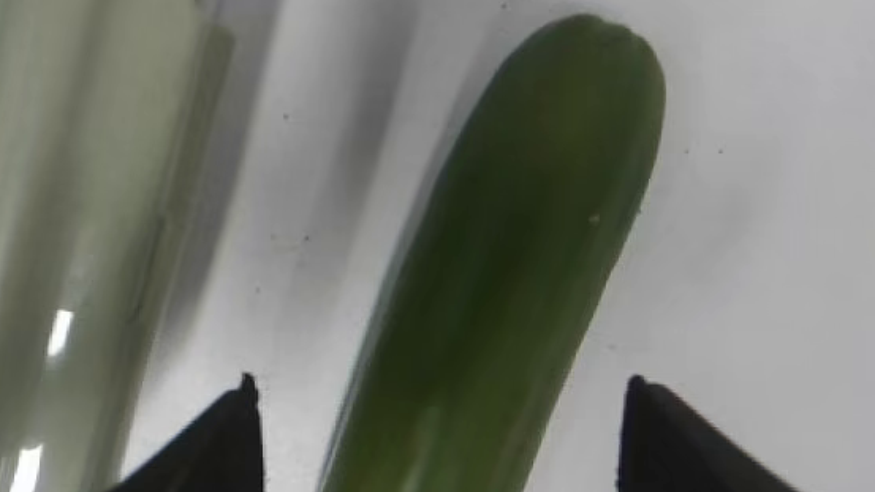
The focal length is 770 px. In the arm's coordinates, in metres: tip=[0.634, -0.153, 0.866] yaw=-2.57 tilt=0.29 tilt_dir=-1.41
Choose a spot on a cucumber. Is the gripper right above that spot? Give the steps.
Cucumber: pixel (496, 337)
Going straight down, the gripper lands at: (425, 390)
Offset right in the image ≈ 0.015 m
Offset up in the image ≈ 0.010 m
Image right, in the arm's axes = (cos(yaw), sin(yaw)) = (cos(-2.57), sin(-2.57)) = (-0.841, -0.541)
Image up, in the arm's axes = (-sin(yaw), cos(yaw)) = (0.541, -0.841)
Move = offset right × image right + offset up × image up = 0.015 × (-0.841, -0.541) + 0.010 × (0.541, -0.841) = (-0.007, -0.017) m
New position = tip + move = (0.634, -0.153) + (-0.007, -0.017) = (0.627, -0.170) m
Length of the move = √((-0.007)² + (-0.017)²) = 0.018 m
Lined up (within 0.02 m)? 0.018 < 0.02, so yes
